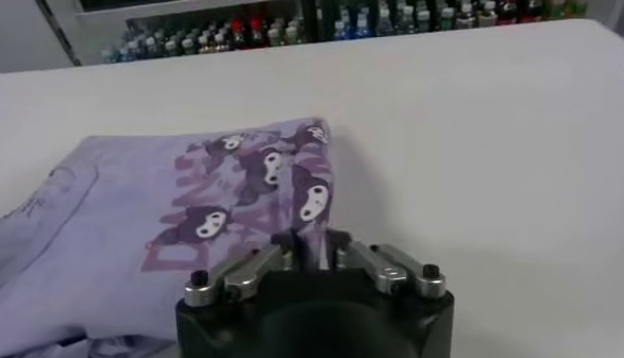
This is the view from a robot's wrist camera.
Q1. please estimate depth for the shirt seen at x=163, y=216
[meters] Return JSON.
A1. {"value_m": 0.274}

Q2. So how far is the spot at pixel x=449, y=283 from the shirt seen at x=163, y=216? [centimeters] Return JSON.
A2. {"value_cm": 21.3}

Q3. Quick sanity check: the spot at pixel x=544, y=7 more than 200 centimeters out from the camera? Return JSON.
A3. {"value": false}

